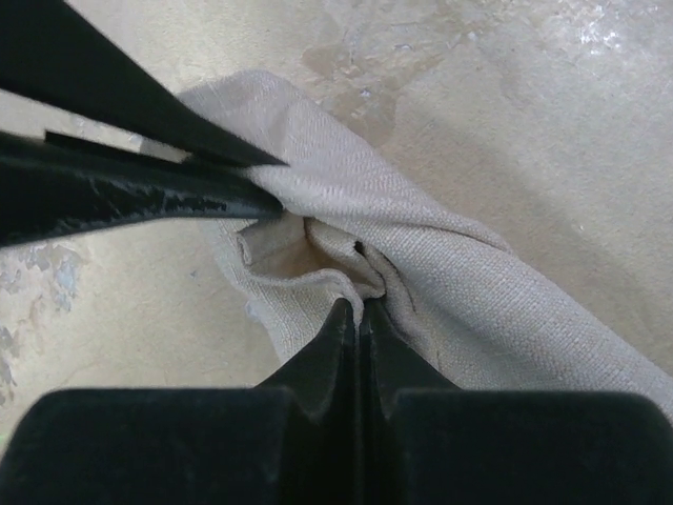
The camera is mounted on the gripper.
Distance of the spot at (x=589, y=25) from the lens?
124 millimetres.
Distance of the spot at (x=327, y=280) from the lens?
143 millimetres.
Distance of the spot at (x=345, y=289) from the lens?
138 millimetres.
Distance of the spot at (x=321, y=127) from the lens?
137 millimetres.
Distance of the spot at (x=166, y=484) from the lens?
31 millimetres.
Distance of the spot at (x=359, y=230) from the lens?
125 millimetres.
